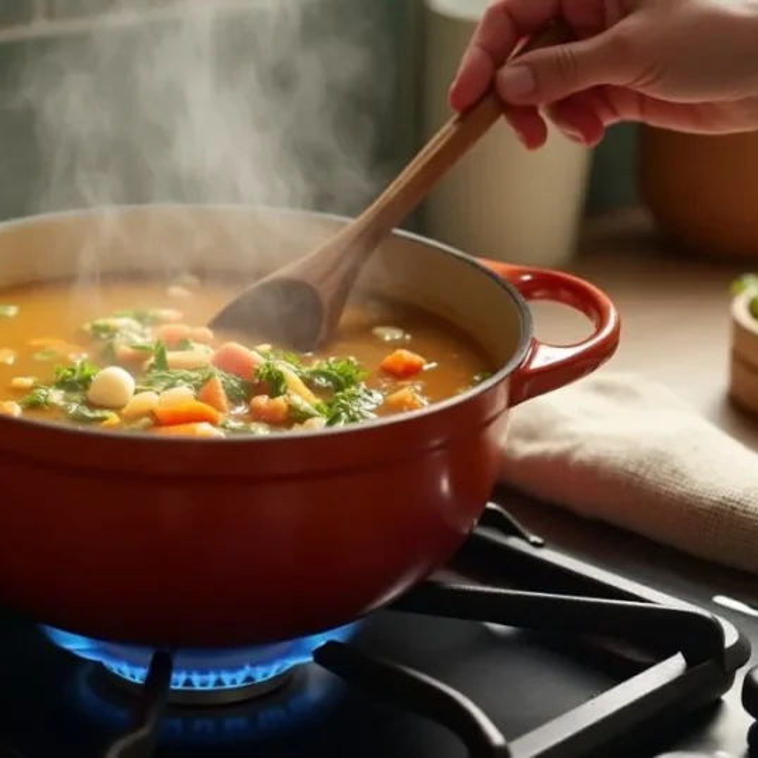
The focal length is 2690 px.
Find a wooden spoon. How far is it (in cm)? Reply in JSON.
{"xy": [343, 258], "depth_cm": 109.8}
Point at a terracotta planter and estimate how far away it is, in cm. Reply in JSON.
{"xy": [747, 183], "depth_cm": 149.5}
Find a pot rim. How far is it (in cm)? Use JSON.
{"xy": [172, 440], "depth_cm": 91.1}
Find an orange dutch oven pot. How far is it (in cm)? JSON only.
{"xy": [188, 493], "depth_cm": 91.8}
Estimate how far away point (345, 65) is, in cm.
144.2
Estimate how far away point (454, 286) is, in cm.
110.5
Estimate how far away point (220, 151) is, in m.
1.38
